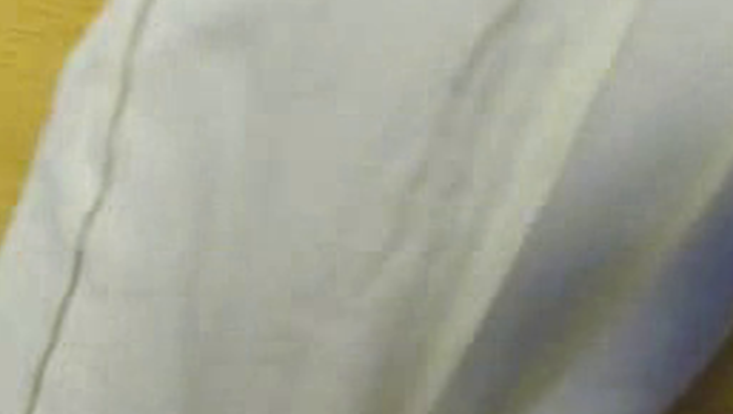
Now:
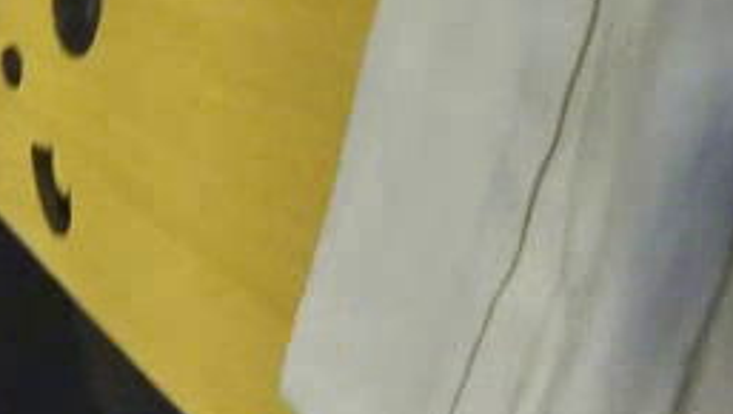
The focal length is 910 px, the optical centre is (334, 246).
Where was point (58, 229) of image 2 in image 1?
out of view
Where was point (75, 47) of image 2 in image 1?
out of view
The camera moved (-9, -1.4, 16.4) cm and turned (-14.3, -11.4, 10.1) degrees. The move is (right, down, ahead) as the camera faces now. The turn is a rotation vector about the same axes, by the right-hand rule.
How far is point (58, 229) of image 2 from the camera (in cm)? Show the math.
Same point in image 1: out of view, so can't triangulate
Estimated depth: about 39.4 cm
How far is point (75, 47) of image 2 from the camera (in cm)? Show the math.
Same point in image 1: out of view, so can't triangulate
Estimated depth: about 36.4 cm
